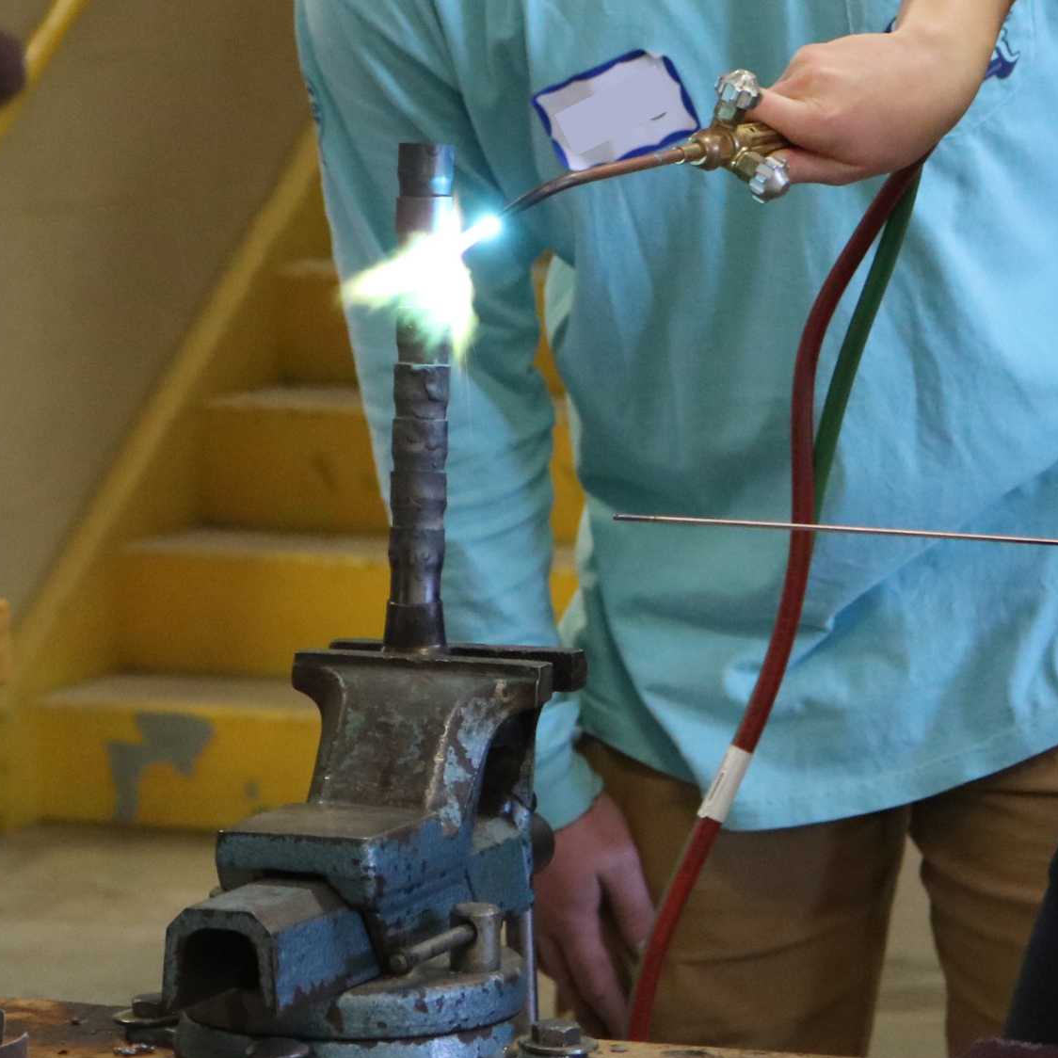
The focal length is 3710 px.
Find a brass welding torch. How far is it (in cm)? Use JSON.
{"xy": [697, 151], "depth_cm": 159.1}
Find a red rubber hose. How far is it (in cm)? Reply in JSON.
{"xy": [792, 578], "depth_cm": 183.9}
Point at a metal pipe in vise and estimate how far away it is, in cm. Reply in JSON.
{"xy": [419, 424], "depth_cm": 162.0}
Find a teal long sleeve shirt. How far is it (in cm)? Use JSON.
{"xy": [694, 286], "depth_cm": 197.6}
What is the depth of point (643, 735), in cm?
205.2
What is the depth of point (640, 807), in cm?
206.7
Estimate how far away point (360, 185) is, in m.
2.016
